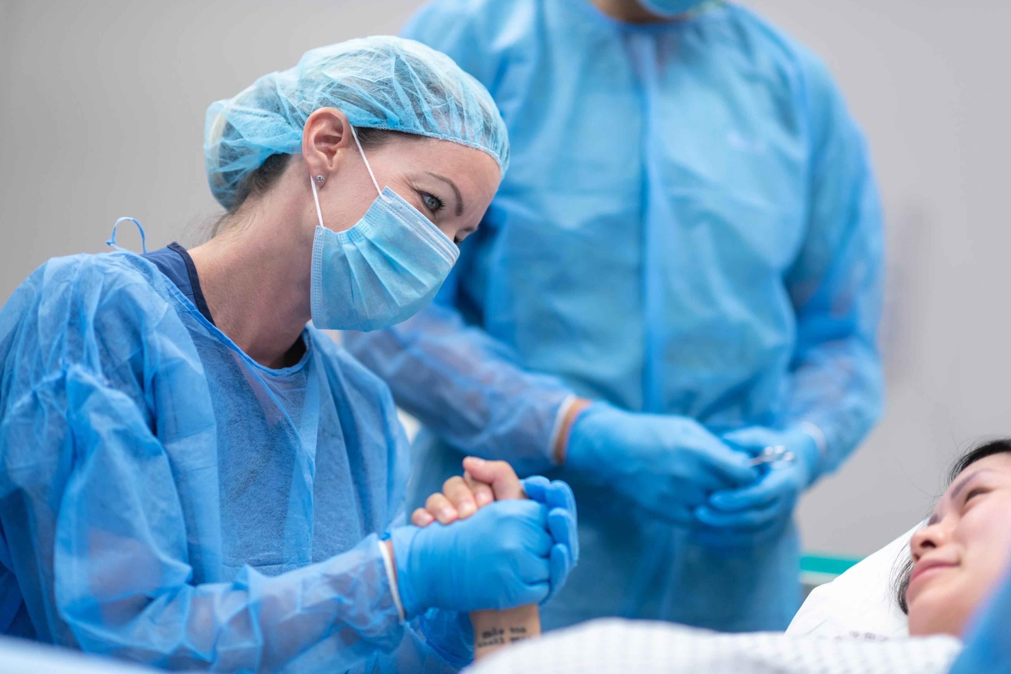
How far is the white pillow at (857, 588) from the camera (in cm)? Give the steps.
Opposite edges: (786, 633), (925, 520)
Real span ~ 16.5 cm
Span in the image = sqrt((925 - 786)**2 + (633 - 520)**2) = 179 px
Focal length ~ 2460 px
Depth = focal length * real span / span in the image = 2460 * 16.5 / 179 = 226.8 cm
